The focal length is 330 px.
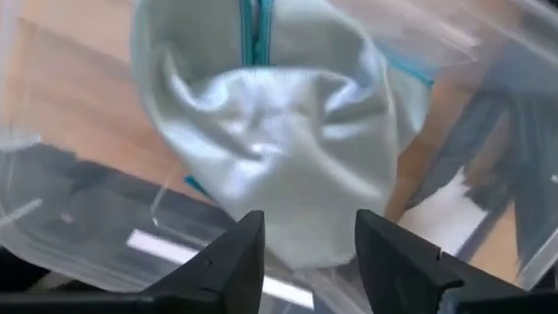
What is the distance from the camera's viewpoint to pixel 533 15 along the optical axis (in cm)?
25.2

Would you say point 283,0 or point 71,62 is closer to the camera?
point 283,0

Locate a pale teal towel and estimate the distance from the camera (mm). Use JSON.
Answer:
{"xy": [266, 136], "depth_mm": 192}

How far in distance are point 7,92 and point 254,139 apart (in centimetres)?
22.8

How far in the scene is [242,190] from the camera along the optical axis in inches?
7.80

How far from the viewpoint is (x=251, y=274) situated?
0.08 m

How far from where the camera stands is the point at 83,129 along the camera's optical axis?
286 mm

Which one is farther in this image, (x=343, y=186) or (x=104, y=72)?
(x=104, y=72)

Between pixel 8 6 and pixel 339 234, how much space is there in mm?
296

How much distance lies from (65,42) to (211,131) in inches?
6.45

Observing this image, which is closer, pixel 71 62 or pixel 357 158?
pixel 357 158

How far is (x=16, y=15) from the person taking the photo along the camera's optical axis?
25.6 cm

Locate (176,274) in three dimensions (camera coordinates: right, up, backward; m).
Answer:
(-0.020, -0.023, -0.064)

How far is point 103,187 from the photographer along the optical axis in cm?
30.4

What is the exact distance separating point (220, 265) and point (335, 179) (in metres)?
0.14

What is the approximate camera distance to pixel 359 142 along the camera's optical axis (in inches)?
7.89

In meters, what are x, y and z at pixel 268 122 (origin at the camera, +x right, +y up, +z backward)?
(-0.006, 0.020, -0.191)

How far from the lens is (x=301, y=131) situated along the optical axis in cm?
19.1
